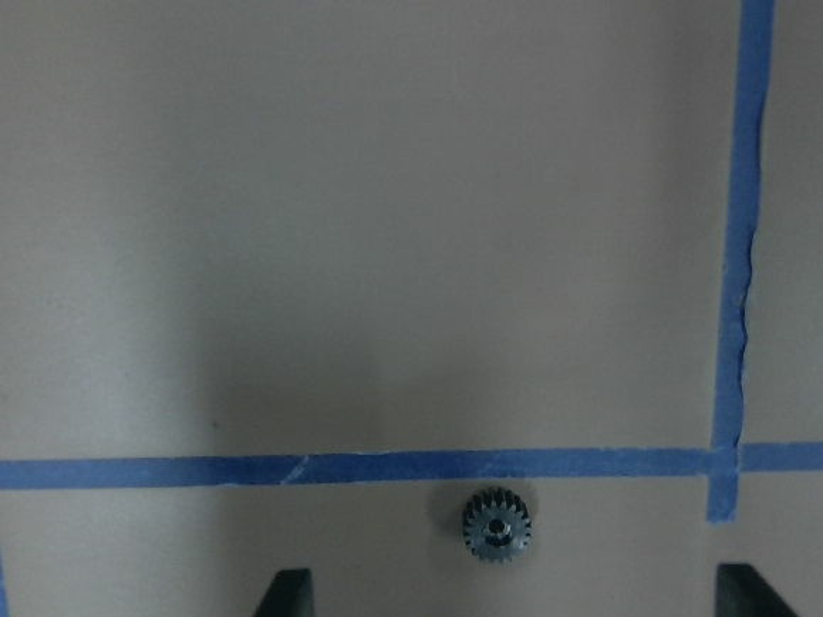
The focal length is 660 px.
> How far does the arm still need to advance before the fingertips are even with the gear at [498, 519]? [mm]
49 mm
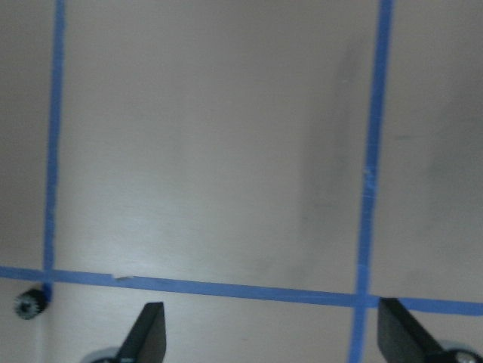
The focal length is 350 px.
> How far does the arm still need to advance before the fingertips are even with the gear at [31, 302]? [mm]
110 mm
